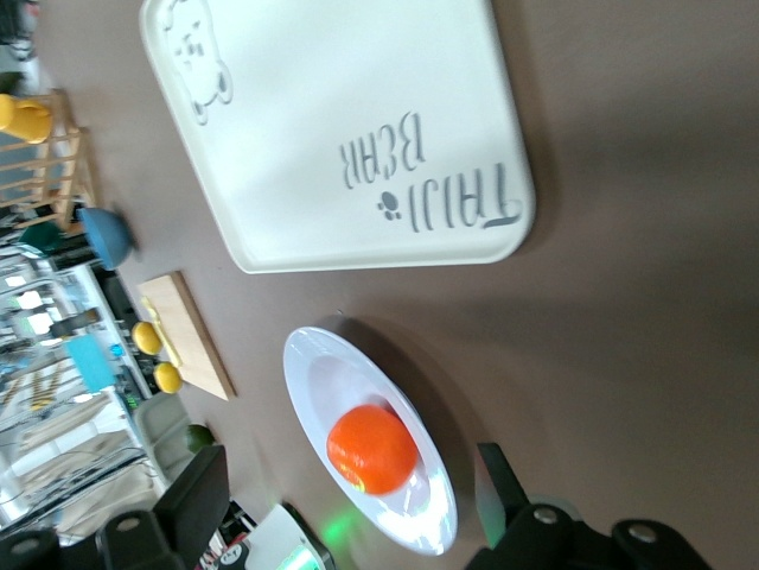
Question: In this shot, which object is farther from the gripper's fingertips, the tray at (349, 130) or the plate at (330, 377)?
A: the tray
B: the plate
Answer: B

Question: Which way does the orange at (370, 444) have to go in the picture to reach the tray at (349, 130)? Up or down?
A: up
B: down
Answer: A

